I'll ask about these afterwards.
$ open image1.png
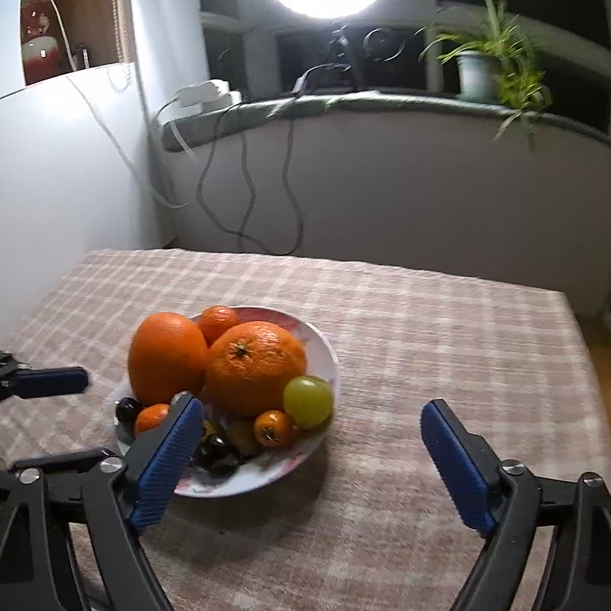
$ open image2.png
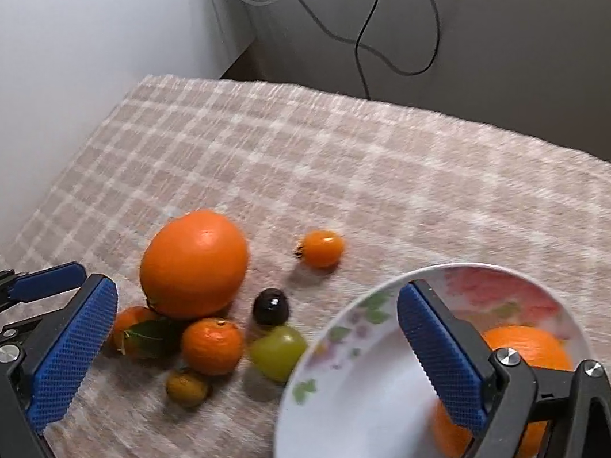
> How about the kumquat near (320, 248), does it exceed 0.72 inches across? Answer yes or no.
Yes
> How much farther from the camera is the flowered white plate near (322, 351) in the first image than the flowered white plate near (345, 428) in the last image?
3.4 inches
